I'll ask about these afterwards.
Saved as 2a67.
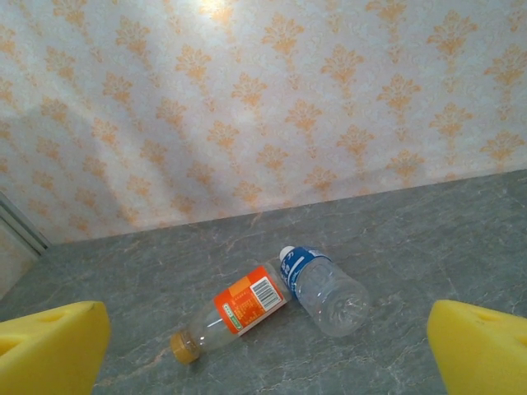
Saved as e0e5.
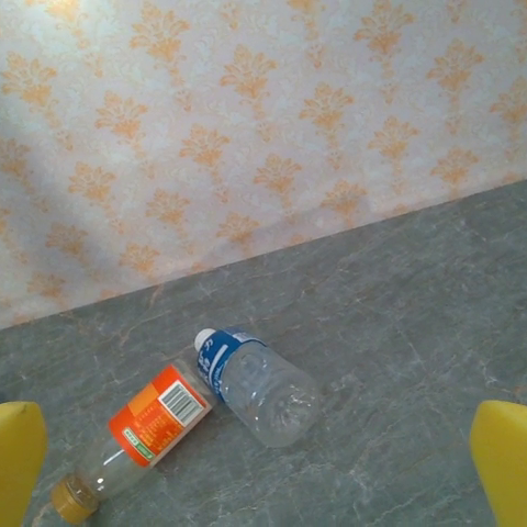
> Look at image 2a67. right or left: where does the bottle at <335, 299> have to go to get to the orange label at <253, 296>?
left
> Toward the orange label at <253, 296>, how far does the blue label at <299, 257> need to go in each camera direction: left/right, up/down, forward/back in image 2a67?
left by 0.058 meters / down by 0.045 meters / back by 0.019 meters
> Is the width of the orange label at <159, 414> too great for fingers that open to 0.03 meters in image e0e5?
yes
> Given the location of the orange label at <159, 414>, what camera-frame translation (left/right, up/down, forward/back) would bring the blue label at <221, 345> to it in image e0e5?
left by 0.052 meters / down by 0.055 meters / back by 0.027 meters
